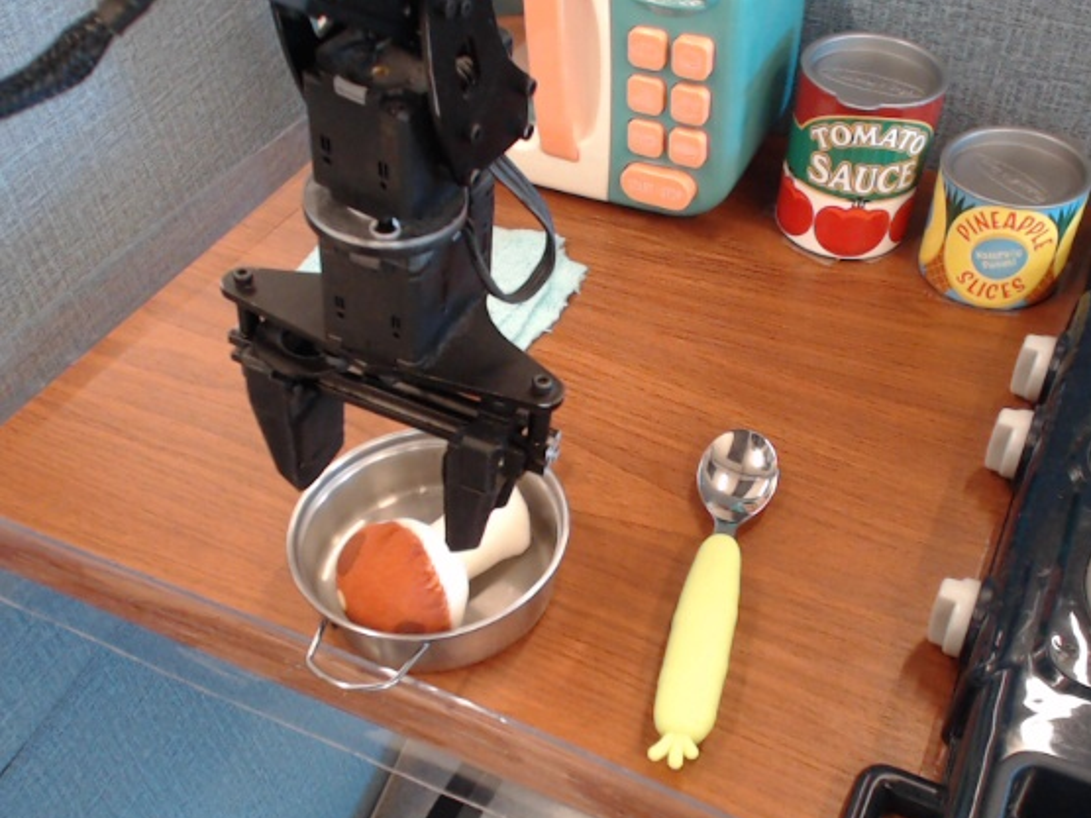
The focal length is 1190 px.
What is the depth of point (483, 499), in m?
0.334
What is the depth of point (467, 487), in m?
0.333
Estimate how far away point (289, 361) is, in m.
0.340
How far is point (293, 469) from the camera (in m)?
0.362
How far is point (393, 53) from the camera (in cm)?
27.4
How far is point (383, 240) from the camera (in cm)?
28.1
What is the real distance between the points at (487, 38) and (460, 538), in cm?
14.7
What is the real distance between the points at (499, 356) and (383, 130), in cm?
7.6
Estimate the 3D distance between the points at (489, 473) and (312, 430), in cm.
6.9
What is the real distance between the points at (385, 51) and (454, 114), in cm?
2.6
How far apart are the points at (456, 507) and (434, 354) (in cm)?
4.6
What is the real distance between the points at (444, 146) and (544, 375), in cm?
7.2
